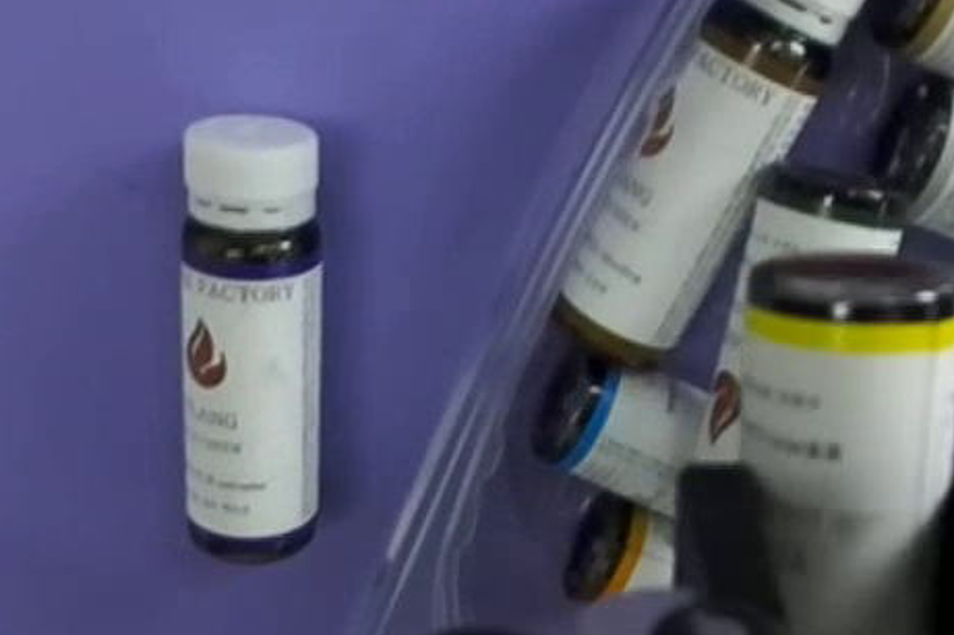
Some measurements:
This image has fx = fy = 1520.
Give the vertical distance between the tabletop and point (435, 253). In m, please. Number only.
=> 0.000
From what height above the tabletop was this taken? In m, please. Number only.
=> 0.264
